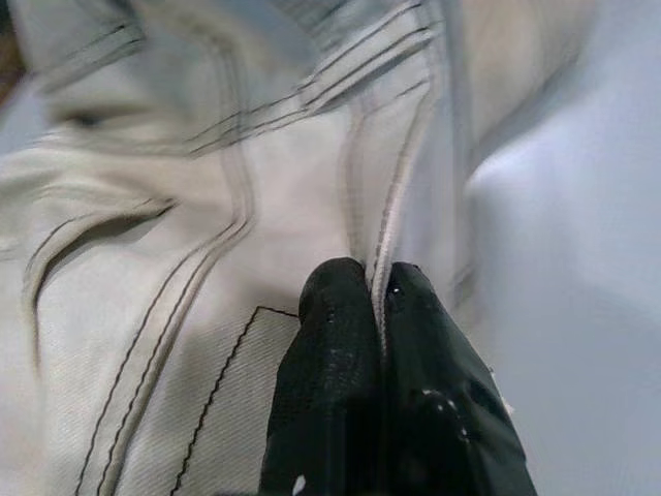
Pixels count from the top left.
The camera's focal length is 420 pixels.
Operator: What's the distance to the spot at (317, 166) from the camera position? Use a full sentence.
Robot: The camera is separated from the spot at (317, 166) by 126 mm.
Operator: What's the distance to the spot at (222, 431) from the camera position? Use a full sentence.
Robot: The camera is separated from the spot at (222, 431) by 88 mm.
Operator: What's the distance to the spot at (232, 357) from the camera position? Use a full sentence.
Robot: The camera is separated from the spot at (232, 357) by 96 mm.
Operator: What's the distance to the spot at (154, 392) from the camera position? Use a full sentence.
Robot: The camera is separated from the spot at (154, 392) by 91 mm.
Operator: What's the distance to the spot at (514, 138) from the camera position? Use a full sentence.
Robot: The camera is separated from the spot at (514, 138) by 134 mm.
Operator: What's the distance to the spot at (166, 147) from the camera position? Use a full sentence.
Robot: The camera is separated from the spot at (166, 147) by 164 mm.
Operator: how far is the spot at (317, 166) from the spot at (166, 147) in real life
Use a full sentence.
Robot: In the real scene, the spot at (166, 147) and the spot at (317, 166) are separated by 73 mm, point to point.
